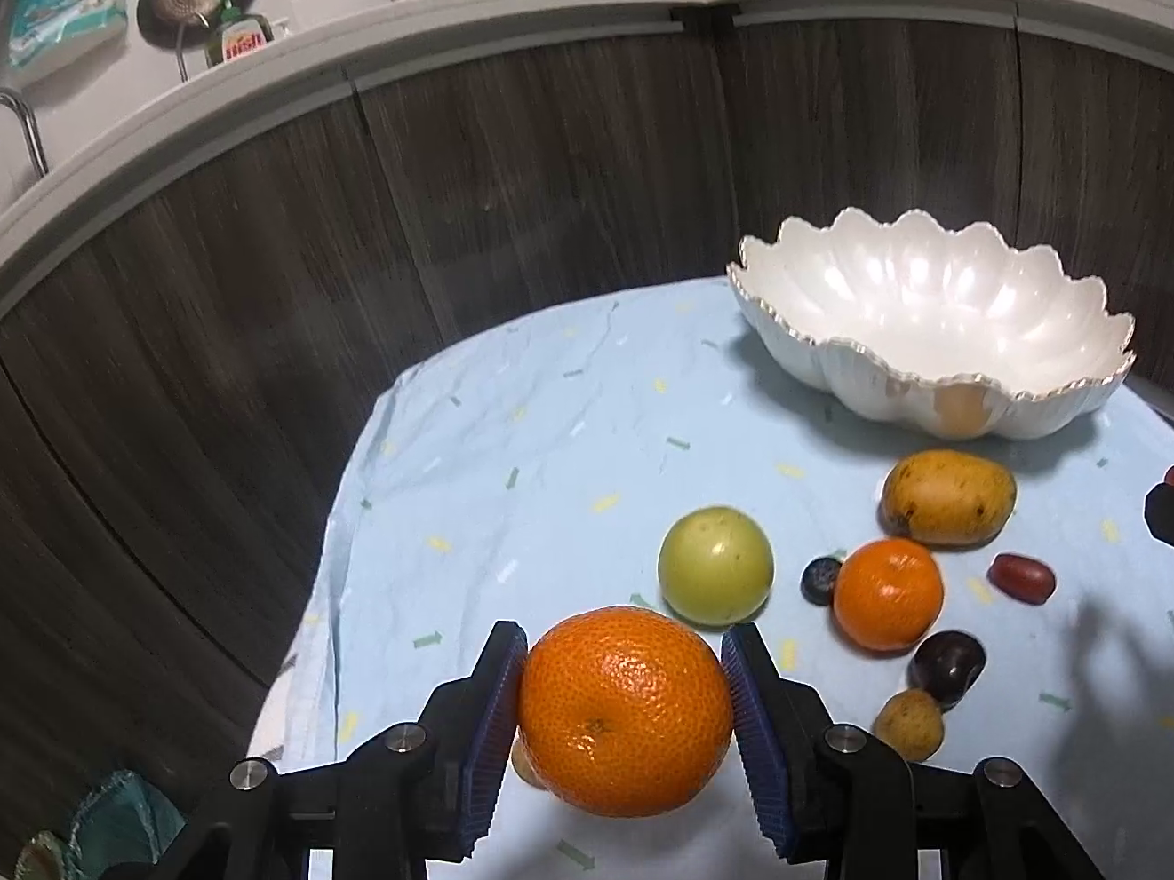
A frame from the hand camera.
Query: Which is horizontally closer to the left edge of the image, the green fruit near (716, 557) or the dark small fruit near (948, 661)?
Result: The green fruit.
Query: Counting the dark small fruit near (948, 661) and the green fruit near (716, 557), how many lie further right in the image than the green fruit near (716, 557): one or none?
Result: One.
